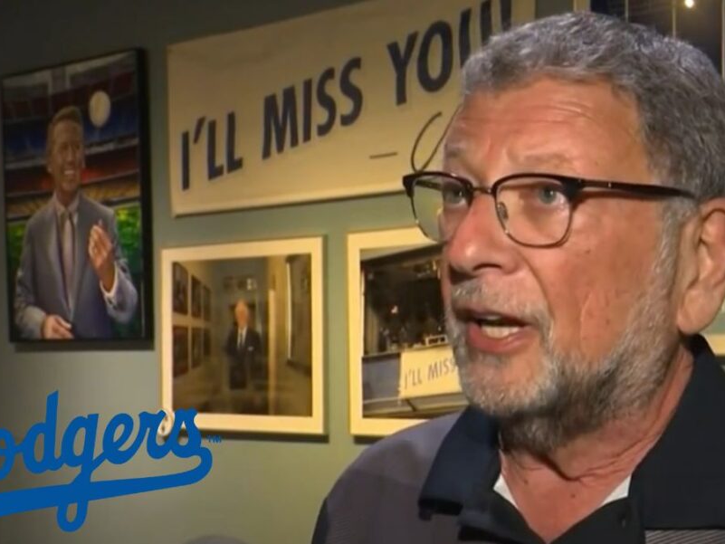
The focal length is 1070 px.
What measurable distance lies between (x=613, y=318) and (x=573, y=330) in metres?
0.04

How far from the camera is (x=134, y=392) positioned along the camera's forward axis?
2384 mm

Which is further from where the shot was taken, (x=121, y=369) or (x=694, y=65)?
(x=121, y=369)

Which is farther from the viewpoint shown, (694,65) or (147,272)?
(147,272)

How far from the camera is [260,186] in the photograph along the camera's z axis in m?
2.17

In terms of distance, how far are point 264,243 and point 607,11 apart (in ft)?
2.65

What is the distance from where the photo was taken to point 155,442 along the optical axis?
2.28 m

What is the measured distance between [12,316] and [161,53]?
771 millimetres

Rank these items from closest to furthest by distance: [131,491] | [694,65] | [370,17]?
[694,65] < [370,17] < [131,491]

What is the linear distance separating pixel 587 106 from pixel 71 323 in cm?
187

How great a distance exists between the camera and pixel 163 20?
2.35 metres

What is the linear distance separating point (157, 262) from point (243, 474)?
0.50 metres

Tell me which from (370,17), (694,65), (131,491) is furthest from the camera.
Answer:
(131,491)

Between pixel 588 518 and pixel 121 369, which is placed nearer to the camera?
pixel 588 518

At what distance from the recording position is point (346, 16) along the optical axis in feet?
6.73

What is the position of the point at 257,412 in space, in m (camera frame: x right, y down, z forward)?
(-0.21, 0.28, 2.16)

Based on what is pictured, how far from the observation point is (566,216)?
33.1 inches

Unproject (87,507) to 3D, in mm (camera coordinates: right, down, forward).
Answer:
(-629, 538, 2437)

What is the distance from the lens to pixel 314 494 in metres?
2.10

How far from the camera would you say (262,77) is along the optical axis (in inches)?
86.0

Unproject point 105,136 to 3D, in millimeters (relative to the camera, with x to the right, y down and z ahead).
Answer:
(-584, -308, 2422)

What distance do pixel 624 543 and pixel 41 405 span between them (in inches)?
79.7

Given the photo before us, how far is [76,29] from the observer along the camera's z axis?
2.51 meters
